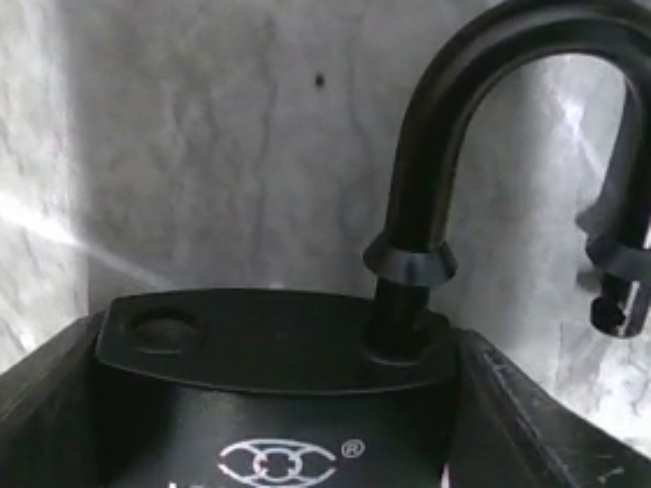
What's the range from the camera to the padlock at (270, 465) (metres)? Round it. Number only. 0.12
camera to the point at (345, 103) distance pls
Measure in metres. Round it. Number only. 0.13
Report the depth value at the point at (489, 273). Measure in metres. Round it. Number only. 0.14
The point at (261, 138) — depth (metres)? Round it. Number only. 0.13
